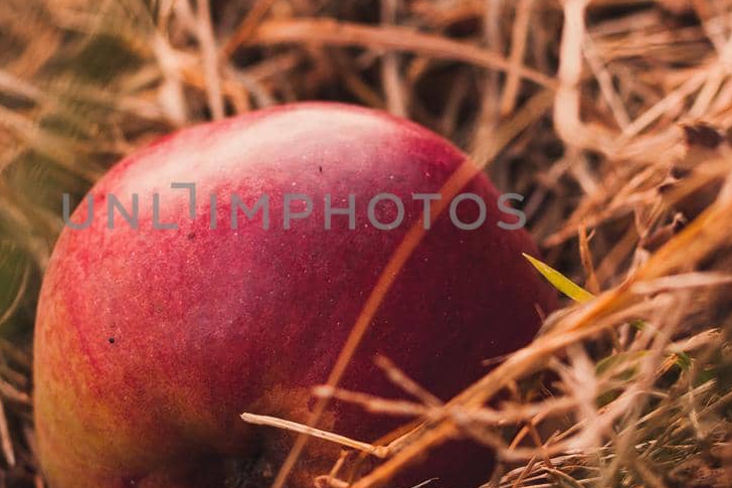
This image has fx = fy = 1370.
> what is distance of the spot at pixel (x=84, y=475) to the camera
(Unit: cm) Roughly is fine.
Roughly 21 cm
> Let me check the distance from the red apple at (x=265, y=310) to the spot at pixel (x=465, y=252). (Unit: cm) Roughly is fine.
Roughly 3 cm
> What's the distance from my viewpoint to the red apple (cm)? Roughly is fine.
Roughly 20 cm
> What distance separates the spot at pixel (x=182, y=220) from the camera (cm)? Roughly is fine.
Roughly 20 cm
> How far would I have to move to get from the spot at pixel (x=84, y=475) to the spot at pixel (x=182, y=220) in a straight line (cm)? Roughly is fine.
Roughly 4 cm
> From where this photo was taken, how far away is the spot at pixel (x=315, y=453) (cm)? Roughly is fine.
Roughly 20 cm
